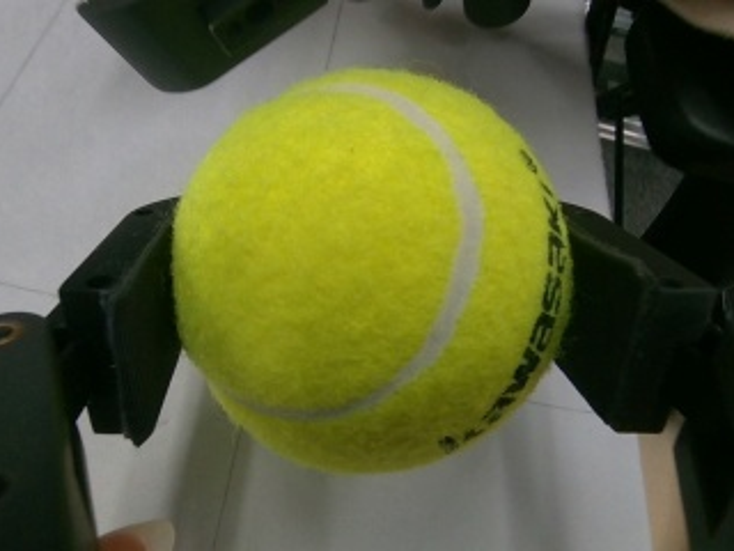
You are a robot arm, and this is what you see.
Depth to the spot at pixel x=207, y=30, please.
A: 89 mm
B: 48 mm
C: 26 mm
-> A
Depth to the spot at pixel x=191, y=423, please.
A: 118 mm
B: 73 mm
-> A
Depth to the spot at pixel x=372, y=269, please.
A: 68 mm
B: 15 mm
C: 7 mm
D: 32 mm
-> A
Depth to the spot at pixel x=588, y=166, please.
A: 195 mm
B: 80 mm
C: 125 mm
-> A
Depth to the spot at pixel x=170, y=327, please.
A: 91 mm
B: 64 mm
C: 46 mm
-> A
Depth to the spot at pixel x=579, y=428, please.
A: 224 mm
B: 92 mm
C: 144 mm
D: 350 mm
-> C
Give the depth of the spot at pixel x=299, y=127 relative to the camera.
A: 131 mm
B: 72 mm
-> B
